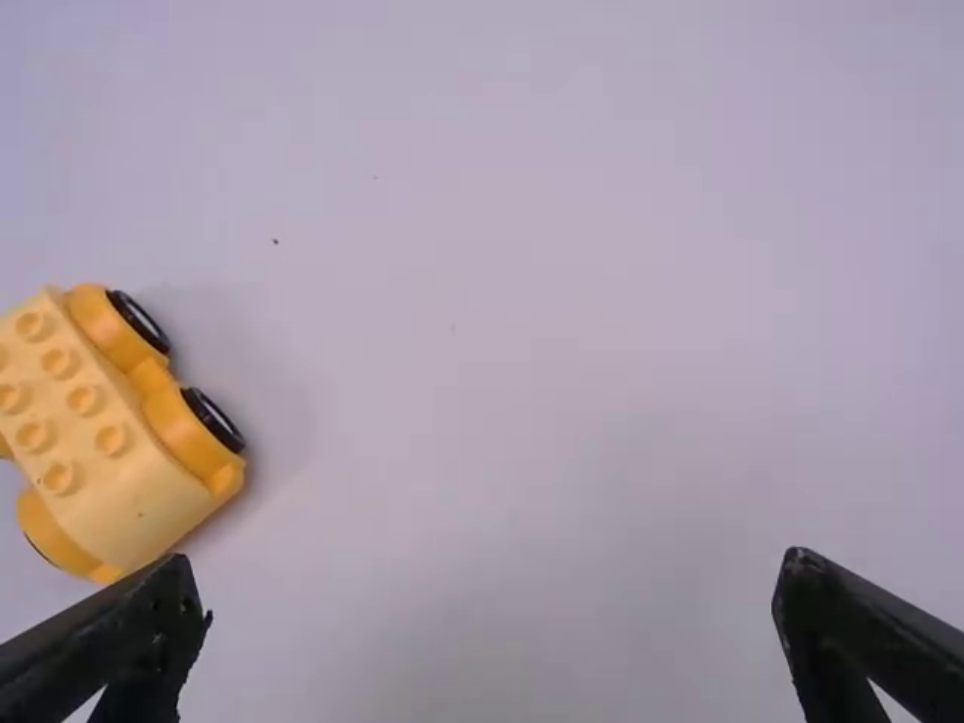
sideways alignment to the yellow assembly at 128,455: 102 millimeters left
remaining stroke from the jaw tips to the yellow assembly at 128,455: 68 millimeters
